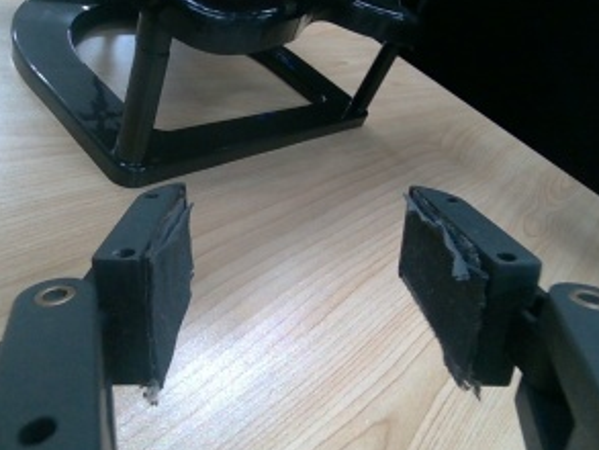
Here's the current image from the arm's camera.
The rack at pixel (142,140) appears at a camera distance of 23.1cm.
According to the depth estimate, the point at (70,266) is 19.0cm from the camera.
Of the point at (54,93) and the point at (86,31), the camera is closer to the point at (54,93).
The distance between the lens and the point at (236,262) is 23.4cm.
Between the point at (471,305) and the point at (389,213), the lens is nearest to the point at (471,305).
